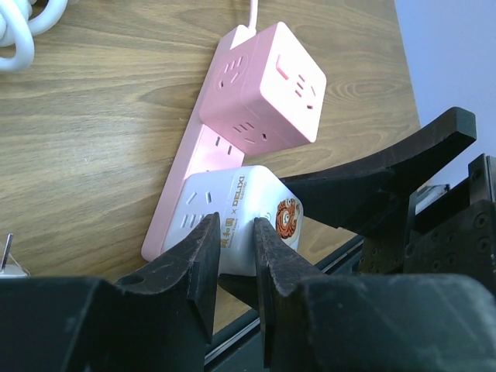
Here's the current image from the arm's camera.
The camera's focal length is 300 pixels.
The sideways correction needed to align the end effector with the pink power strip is 2.6 centimetres to the left.
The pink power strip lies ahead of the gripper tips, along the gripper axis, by 7.3 centimetres.
